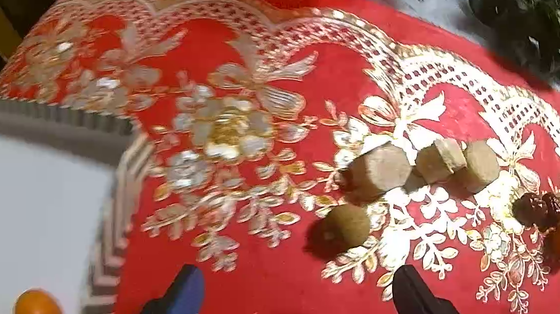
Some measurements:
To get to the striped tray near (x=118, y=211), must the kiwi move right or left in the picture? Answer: left
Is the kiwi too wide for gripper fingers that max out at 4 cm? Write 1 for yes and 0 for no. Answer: 0
